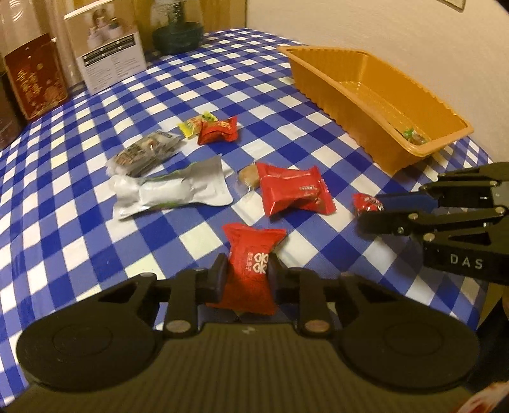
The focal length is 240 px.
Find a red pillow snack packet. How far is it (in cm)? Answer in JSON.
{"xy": [250, 270], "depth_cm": 14.2}
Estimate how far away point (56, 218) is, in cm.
19.5
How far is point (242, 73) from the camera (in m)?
0.39
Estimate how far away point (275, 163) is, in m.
0.25
